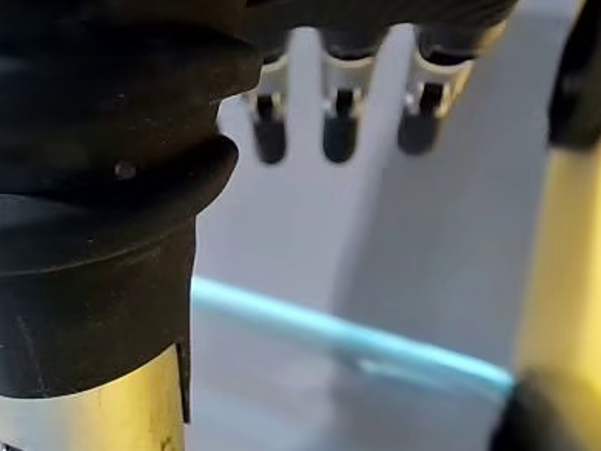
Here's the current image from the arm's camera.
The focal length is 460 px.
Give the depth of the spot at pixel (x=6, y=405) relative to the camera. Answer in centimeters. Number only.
7.6
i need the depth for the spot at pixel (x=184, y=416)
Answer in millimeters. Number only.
107
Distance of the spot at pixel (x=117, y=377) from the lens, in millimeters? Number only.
80
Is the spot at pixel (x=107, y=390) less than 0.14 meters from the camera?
Yes.
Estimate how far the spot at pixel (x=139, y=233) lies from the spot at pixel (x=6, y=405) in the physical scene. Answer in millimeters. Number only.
41
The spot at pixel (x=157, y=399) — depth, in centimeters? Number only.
8.8
